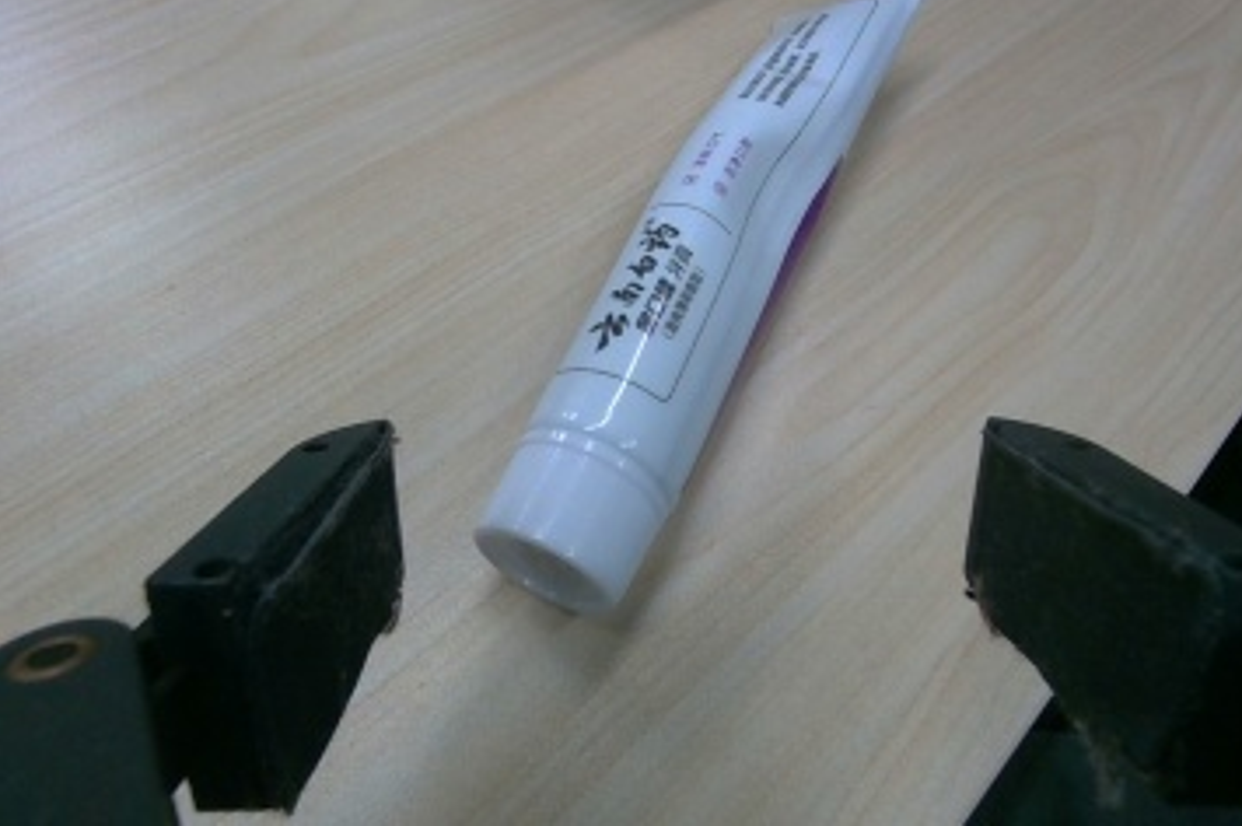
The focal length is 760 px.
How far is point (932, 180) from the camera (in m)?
0.206
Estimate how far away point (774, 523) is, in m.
0.148
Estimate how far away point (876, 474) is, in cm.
15.5
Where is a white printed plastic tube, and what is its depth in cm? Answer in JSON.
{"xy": [627, 407], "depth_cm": 12.6}
